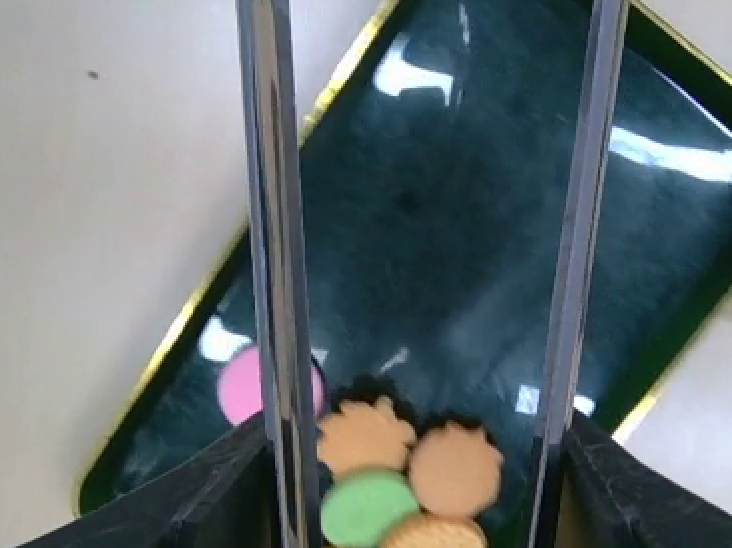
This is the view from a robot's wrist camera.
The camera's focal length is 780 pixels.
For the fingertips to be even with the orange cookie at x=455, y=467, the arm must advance 0.09m.
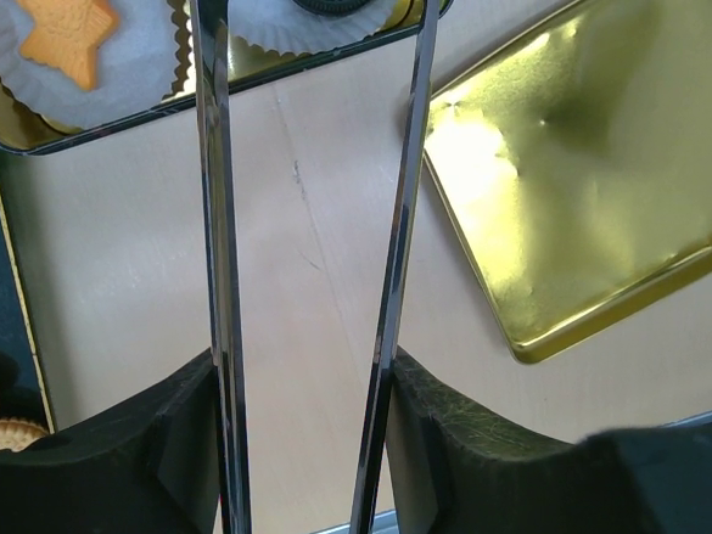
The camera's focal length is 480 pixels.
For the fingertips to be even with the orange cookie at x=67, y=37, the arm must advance 0.11m.
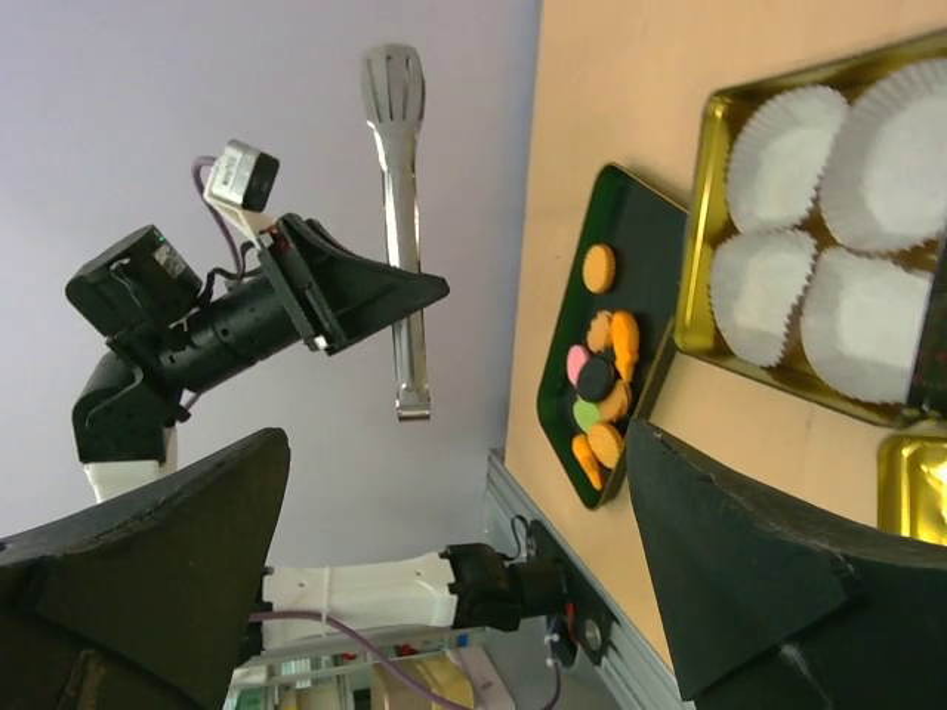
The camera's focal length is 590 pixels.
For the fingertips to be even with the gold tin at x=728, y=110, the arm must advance 0.28m.
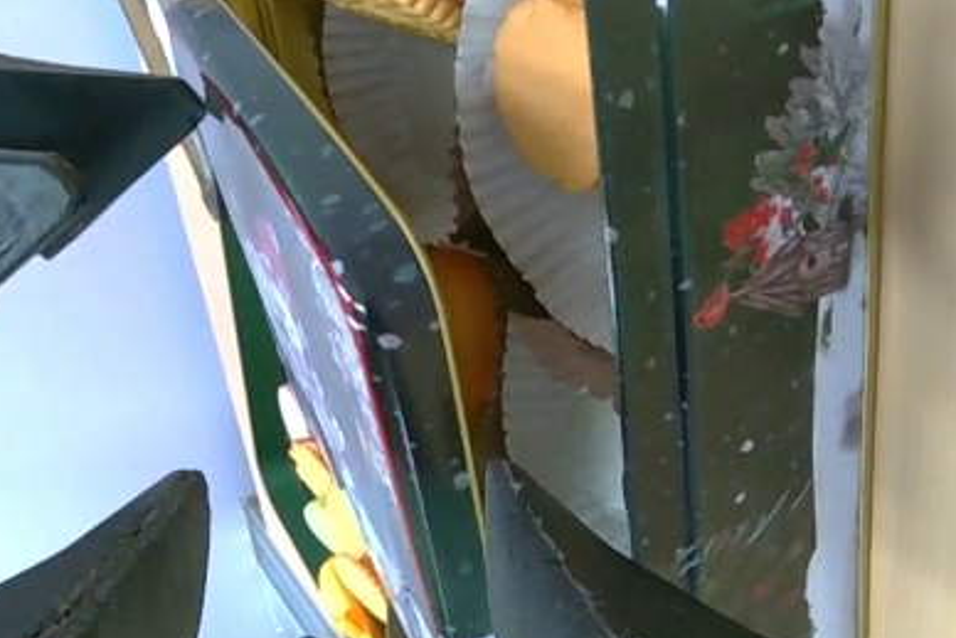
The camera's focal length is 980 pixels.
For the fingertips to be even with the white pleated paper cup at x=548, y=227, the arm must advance 0.08m.
